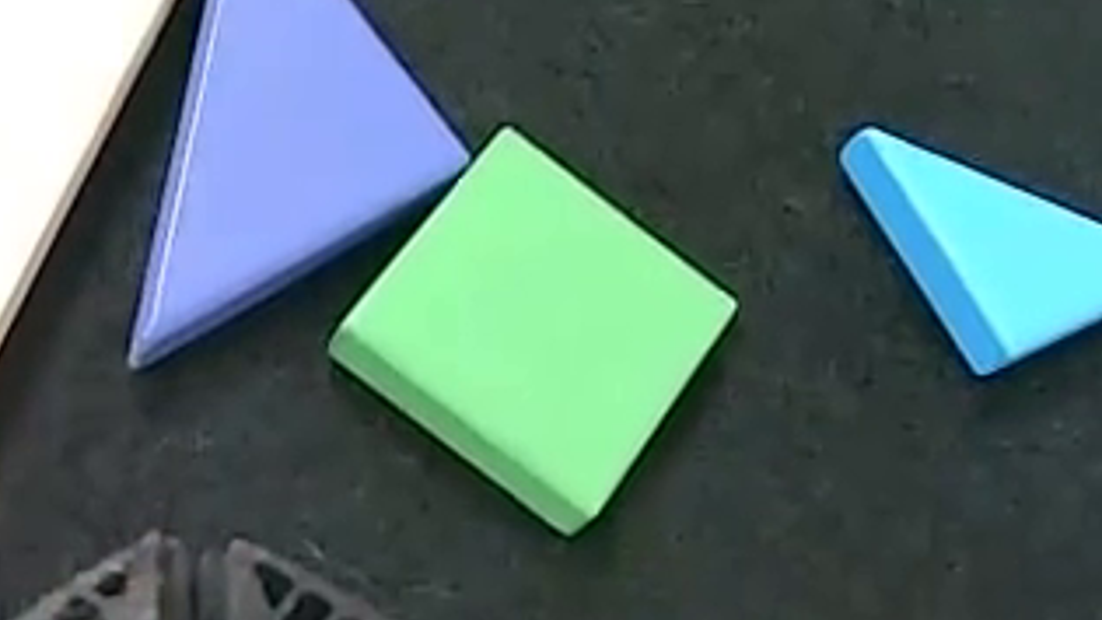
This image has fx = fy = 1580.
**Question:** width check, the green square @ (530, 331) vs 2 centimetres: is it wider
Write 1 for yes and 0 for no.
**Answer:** 1

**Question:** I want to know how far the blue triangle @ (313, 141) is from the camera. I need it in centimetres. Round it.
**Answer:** 18

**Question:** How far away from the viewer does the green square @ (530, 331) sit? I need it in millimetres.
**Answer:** 180

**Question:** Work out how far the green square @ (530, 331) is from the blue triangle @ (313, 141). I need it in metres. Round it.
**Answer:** 0.03

